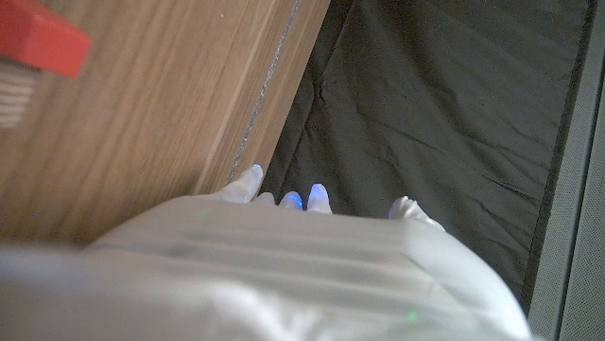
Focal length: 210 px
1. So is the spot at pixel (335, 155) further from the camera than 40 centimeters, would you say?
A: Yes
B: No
A: Yes
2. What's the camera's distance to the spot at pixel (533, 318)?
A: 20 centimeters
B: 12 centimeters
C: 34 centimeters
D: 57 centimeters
D: 57 centimeters
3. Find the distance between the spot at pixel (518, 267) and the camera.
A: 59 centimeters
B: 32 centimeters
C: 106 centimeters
A: 59 centimeters
